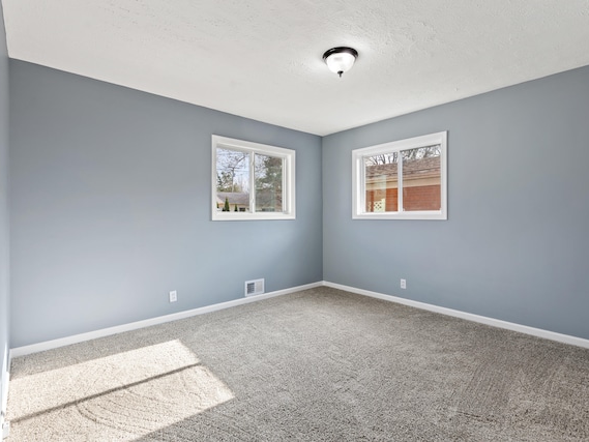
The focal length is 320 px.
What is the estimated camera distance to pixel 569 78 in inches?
115

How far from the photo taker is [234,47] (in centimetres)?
251

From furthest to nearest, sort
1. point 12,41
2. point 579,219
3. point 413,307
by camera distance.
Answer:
1. point 413,307
2. point 579,219
3. point 12,41

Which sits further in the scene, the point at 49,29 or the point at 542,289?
the point at 542,289

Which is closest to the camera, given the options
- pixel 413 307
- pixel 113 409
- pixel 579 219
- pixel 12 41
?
pixel 113 409

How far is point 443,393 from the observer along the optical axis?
2124mm

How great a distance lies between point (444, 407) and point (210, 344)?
6.46 ft

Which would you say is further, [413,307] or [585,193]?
[413,307]

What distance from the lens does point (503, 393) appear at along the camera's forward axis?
2.13 metres

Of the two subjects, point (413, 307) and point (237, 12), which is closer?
point (237, 12)

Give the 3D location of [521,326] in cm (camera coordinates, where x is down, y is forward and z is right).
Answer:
(107, 322, 229)

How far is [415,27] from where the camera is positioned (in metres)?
2.27

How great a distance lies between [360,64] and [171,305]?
3.15 metres

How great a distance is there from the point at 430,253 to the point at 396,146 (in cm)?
147

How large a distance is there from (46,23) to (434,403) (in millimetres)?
3652

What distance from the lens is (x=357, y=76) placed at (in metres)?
3.04

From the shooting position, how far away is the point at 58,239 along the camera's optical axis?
2862 mm

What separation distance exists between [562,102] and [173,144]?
391 centimetres

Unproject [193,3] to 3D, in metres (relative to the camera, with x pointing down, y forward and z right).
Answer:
(-1.37, 2.01, -0.64)

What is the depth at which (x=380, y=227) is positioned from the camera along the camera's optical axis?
4.50 meters

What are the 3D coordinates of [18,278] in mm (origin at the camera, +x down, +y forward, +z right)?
(487, 2675, -2320)

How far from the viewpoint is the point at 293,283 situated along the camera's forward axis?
193 inches

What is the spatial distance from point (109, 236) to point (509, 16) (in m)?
3.75
